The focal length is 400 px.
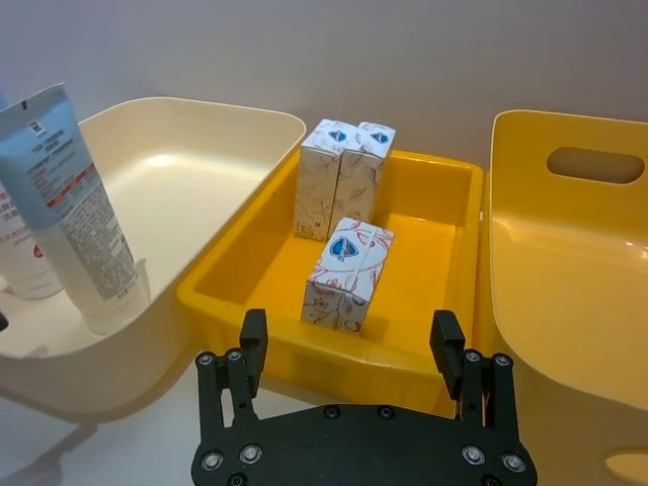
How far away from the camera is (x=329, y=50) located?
0.395 metres

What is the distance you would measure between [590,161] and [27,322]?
0.516m

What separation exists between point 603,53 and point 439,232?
0.201m

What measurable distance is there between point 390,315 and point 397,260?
0.067 meters

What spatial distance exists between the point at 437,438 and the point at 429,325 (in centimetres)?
21.3

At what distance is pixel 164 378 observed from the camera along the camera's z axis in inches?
10.91

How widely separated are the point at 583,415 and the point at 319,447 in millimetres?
112

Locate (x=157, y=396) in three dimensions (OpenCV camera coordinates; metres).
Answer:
(-0.114, 0.104, 0.269)

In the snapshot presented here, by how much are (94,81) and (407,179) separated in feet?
1.409

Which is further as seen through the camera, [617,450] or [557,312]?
[557,312]

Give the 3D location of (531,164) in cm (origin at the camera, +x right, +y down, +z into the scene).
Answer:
(20.0, -7.7, 38.5)

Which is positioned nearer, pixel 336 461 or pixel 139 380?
pixel 336 461

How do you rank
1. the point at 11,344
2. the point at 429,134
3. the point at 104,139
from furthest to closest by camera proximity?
the point at 104,139 > the point at 429,134 > the point at 11,344

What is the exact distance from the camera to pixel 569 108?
35.6 centimetres

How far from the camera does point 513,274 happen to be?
1.211ft

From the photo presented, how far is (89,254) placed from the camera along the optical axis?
0.260m

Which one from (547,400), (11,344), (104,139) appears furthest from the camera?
(104,139)

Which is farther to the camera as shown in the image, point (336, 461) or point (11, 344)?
point (11, 344)

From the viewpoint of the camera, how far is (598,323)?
32.7 cm

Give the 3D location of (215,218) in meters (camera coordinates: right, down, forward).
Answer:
(-0.120, -0.027, 0.432)

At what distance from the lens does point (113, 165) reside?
1.570ft

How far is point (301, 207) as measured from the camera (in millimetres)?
370

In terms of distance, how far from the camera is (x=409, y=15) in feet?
1.160
